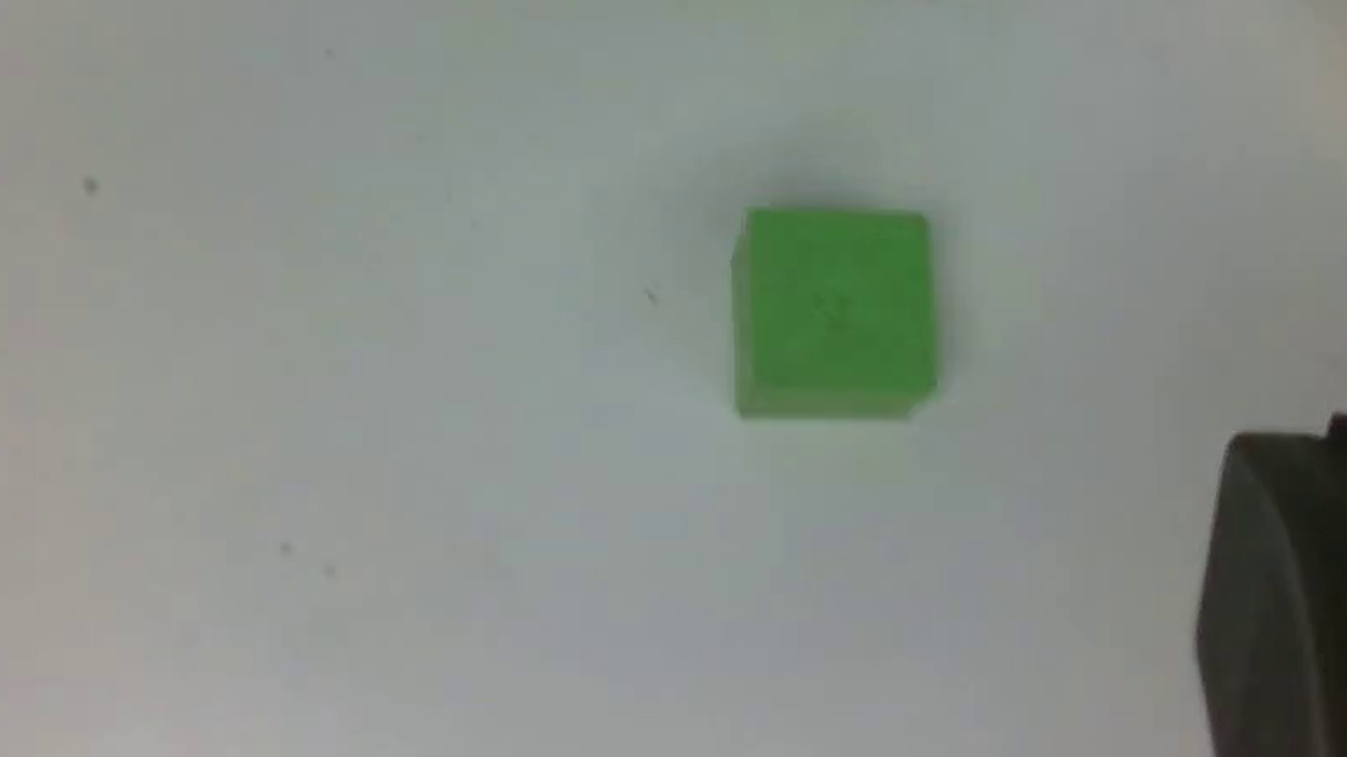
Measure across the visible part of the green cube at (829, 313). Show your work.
Real span ≈ 3.7 cm
Edge pixels: (733, 313), (934, 313)
Span in pixels = 934 - 733 = 201 px
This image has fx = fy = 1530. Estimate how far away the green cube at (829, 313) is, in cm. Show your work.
Distance from the camera = focal length × real span / span in pixels = 1530 × 3.7 / 201 = 28.2 cm
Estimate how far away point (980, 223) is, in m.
0.33
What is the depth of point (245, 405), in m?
0.29
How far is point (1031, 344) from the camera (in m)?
0.32
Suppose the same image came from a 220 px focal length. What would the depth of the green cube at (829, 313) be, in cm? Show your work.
Distance from the camera = focal length × real span / span in pixels = 220 × 3.7 / 201 = 4.0 cm
